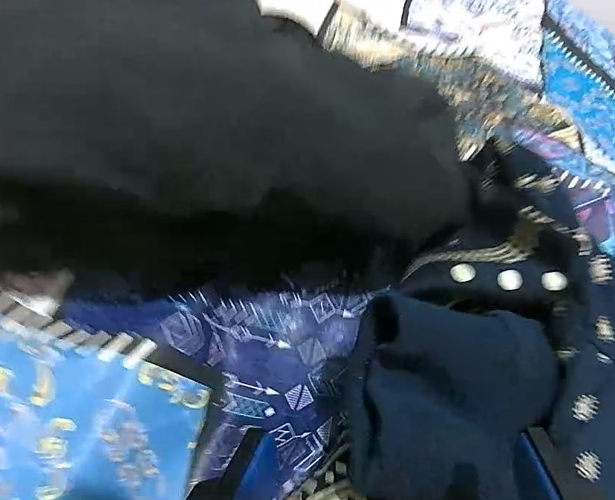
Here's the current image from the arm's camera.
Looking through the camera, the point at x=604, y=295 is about 13.9 centimetres away.
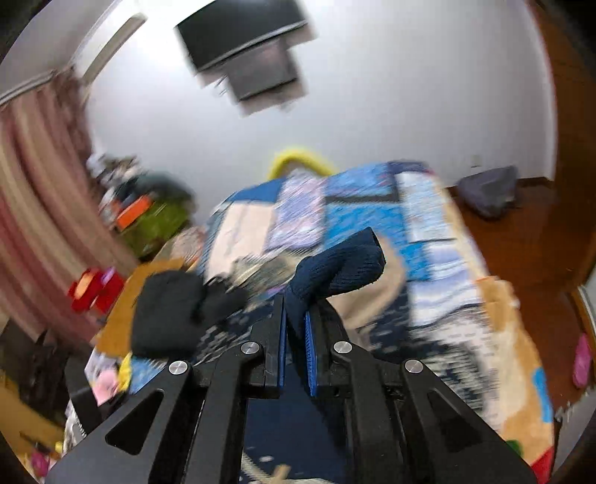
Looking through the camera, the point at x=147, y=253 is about 153.8 centimetres away.
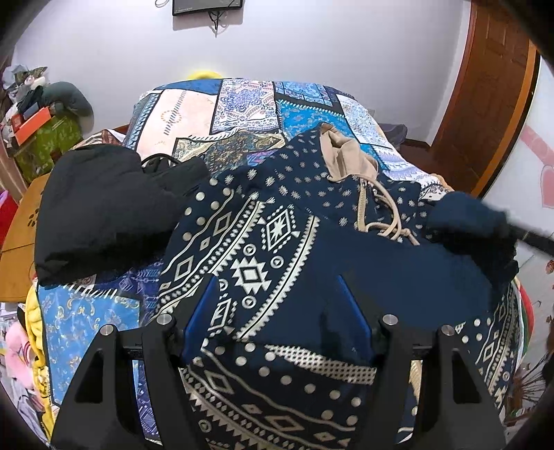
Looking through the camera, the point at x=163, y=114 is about 40.6 centimetres away.
